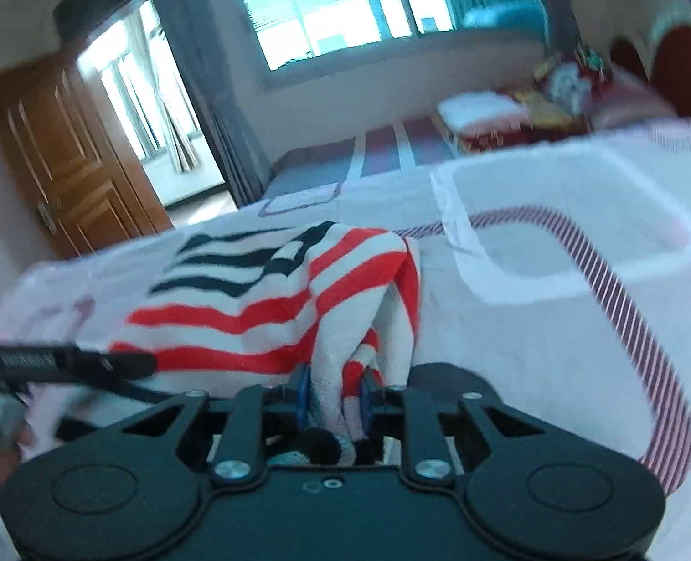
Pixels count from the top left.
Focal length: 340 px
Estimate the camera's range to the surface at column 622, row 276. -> 18.2 cm.
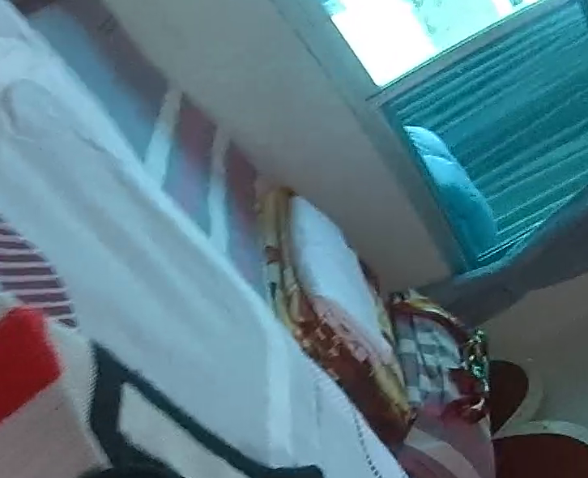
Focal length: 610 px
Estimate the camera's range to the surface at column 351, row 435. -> 38.6 cm.
